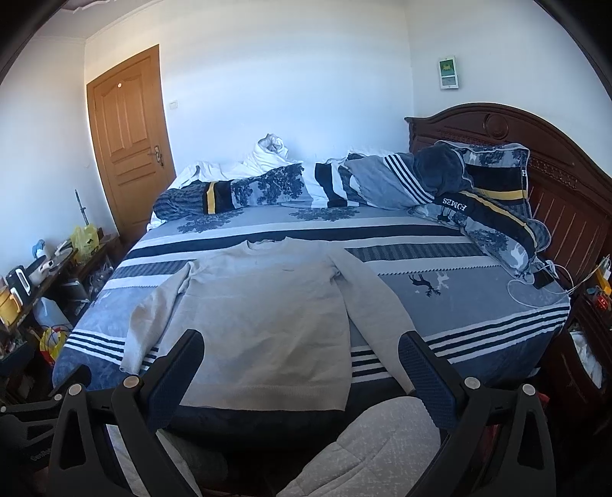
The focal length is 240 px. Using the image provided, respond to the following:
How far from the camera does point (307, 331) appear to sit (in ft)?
1.594

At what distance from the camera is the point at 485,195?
0.794 metres

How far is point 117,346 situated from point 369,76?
2435 millimetres

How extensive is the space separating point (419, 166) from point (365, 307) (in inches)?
26.65

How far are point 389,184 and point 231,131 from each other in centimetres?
150.8

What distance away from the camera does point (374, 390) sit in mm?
377

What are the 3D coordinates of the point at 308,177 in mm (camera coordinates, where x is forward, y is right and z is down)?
(1129, 37, -435)

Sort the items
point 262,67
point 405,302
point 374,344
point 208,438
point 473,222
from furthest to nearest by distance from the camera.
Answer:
point 262,67 → point 473,222 → point 405,302 → point 374,344 → point 208,438

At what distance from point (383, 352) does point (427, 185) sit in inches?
29.62

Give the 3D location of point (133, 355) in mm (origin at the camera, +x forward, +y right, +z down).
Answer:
(417, -393, 213)

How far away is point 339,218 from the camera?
38.75 inches

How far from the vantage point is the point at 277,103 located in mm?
1644

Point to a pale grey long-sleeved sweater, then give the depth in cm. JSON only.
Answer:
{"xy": [264, 325], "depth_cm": 50.7}

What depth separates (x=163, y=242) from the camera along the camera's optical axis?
3.161 feet

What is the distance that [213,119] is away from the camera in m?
1.648

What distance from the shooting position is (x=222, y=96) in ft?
5.079

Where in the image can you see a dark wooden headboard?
(566, 168)

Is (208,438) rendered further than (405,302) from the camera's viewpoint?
No

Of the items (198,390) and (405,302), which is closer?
(198,390)
